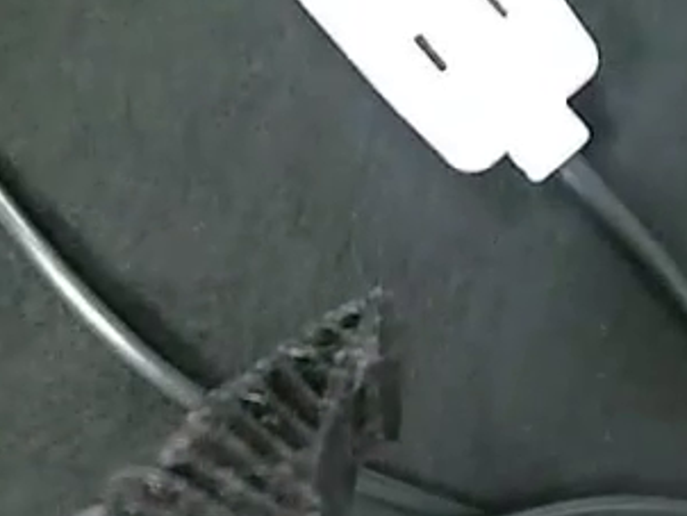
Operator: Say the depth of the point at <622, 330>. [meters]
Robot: 0.159 m.
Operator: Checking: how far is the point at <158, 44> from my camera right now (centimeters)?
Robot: 16.1 cm.
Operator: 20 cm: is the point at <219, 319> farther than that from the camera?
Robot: Nope.
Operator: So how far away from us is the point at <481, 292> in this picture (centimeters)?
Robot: 16.0 cm.
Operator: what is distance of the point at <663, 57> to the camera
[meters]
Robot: 0.152 m.
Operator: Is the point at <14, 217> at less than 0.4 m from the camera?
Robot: Yep.
